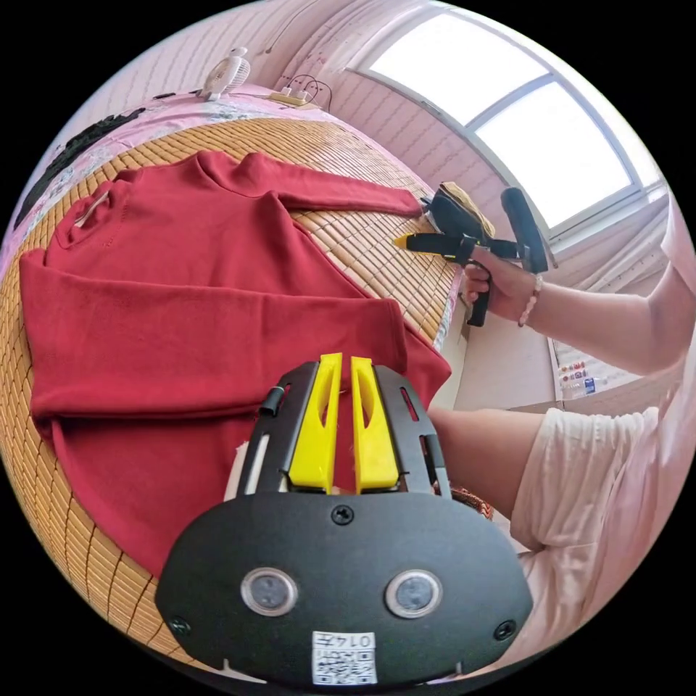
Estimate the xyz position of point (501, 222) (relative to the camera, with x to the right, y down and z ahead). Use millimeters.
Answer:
(1132, -983, 1075)

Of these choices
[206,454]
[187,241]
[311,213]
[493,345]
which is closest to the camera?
[206,454]

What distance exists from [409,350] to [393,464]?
279 mm

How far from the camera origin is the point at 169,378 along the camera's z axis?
5.03 inches

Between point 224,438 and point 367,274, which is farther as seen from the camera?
point 367,274

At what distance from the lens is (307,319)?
0.741ft

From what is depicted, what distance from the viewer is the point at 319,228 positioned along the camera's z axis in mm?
334

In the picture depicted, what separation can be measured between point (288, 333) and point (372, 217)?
0.398 m

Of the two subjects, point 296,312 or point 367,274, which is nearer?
point 296,312

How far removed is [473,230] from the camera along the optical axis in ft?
1.628

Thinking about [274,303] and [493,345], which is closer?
[274,303]

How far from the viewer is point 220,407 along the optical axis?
0.153m

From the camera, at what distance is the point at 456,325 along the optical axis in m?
1.594

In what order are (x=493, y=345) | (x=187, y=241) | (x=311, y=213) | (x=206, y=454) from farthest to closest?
(x=493, y=345), (x=311, y=213), (x=187, y=241), (x=206, y=454)

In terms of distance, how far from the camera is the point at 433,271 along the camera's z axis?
49.0 cm

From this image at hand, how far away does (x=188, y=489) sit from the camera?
11.6 centimetres

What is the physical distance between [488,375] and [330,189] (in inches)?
57.27

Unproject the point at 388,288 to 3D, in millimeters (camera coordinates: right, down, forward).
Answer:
(74, -127, 374)

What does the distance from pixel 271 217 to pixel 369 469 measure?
339 mm

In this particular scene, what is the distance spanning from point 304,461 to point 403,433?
0.039 meters

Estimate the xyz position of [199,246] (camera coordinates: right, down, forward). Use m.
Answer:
(-0.201, -0.146, 0.206)

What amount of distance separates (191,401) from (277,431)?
0.388ft

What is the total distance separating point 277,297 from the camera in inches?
8.21
